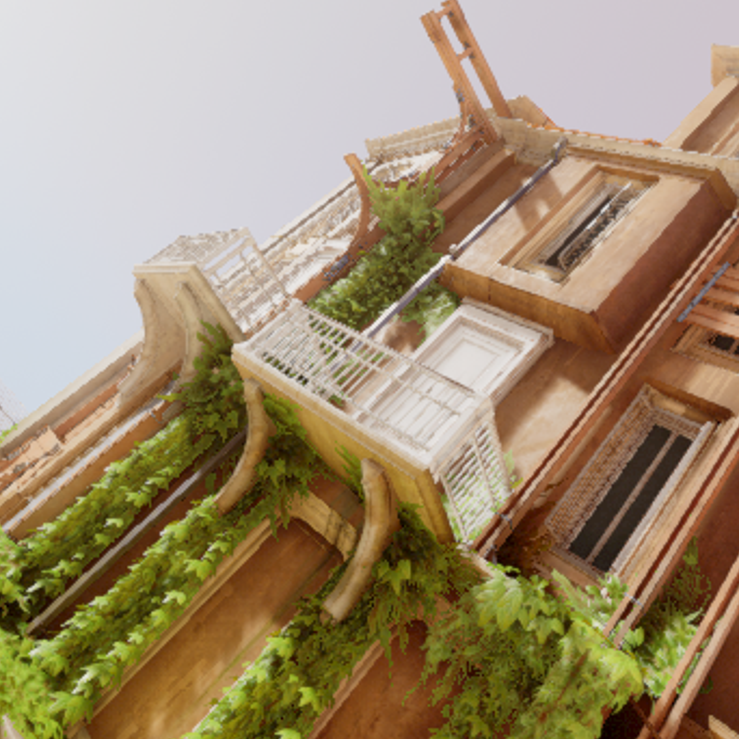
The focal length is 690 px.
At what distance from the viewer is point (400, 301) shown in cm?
1203

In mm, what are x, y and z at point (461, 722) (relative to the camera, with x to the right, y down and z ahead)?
(864, 3241, 7292)

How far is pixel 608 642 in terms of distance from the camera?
24.9 ft

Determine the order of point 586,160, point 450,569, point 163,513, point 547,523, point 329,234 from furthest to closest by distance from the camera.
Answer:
point 329,234
point 586,160
point 163,513
point 547,523
point 450,569

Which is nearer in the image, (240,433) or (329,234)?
(240,433)

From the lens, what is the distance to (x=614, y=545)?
29.5 ft

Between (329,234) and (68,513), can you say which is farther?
(329,234)

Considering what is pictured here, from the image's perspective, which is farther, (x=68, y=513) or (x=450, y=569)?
(x=68, y=513)

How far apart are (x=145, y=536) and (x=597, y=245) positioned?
8288 mm

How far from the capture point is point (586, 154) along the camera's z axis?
42.3 ft

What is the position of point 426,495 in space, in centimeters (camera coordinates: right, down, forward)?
(60, 126, 769)

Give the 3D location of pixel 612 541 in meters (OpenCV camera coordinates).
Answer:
(2.96, 2.00, 9.02)

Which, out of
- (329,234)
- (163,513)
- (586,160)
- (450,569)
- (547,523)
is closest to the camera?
(450,569)

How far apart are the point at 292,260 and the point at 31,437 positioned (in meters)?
6.65

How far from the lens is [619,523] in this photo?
9130 millimetres

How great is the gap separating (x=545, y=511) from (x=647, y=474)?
1576 millimetres

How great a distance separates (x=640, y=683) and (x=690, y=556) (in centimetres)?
171

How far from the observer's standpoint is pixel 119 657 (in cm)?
889

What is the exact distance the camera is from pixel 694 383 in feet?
31.5

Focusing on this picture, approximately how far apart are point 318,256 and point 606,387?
7.49m

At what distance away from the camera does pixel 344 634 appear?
8257 millimetres

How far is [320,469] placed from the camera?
962 cm

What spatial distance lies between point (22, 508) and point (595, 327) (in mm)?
10060
